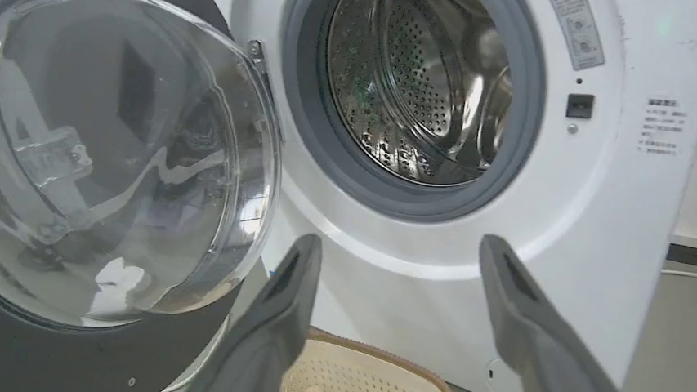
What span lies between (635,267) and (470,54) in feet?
1.700

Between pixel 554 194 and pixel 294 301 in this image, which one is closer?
pixel 294 301

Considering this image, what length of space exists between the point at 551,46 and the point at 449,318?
14.37 inches

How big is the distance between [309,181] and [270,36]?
0.201m

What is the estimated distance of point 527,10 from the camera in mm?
348

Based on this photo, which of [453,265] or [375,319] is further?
[375,319]

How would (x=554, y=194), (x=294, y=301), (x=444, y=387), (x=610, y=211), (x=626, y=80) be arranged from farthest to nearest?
(x=444, y=387) > (x=554, y=194) > (x=610, y=211) > (x=626, y=80) > (x=294, y=301)

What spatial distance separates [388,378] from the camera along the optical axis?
53.7 centimetres

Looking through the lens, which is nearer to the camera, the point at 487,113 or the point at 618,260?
the point at 618,260

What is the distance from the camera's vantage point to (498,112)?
746mm

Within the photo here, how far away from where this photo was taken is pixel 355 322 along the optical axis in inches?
26.70

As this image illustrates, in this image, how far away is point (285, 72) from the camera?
0.550 metres

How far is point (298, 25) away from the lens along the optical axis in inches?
19.99

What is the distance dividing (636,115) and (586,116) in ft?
0.147

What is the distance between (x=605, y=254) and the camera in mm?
371

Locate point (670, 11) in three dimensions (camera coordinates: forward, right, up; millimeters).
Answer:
(272, 233, 135)

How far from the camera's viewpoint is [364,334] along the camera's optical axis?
0.680 m

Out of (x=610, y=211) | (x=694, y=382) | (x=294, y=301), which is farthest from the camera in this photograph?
(x=694, y=382)

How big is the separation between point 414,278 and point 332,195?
17.1 cm

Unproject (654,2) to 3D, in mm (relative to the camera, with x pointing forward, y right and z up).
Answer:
(275, 223, 143)

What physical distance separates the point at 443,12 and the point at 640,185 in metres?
0.518

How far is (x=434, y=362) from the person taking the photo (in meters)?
0.603

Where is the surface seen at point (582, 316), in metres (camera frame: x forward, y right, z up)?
(0.416, 0.261, -0.135)
